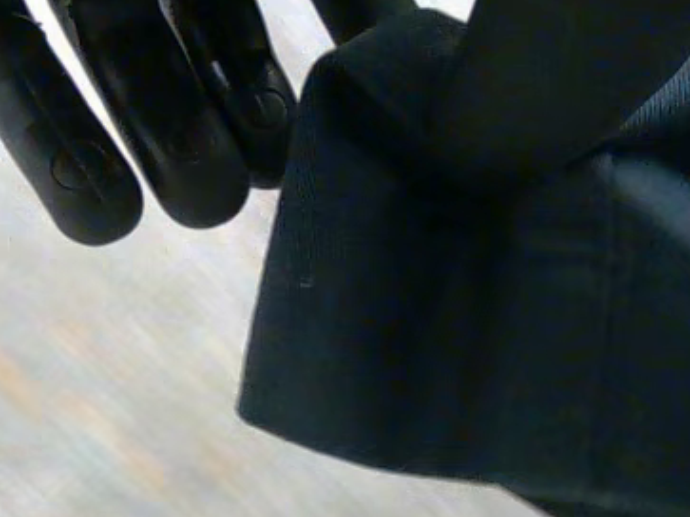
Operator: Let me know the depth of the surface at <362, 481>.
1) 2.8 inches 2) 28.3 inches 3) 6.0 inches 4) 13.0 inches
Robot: 2
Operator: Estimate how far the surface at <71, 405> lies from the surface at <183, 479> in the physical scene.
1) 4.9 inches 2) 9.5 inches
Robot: 1
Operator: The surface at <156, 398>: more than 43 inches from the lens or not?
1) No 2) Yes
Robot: 1
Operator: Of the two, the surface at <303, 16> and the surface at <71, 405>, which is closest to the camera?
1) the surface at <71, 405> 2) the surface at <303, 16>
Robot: 1
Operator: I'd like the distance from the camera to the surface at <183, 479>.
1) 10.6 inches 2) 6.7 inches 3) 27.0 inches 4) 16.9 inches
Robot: 3
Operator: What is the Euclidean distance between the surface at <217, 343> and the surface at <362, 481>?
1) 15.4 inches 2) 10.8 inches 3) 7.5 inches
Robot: 3
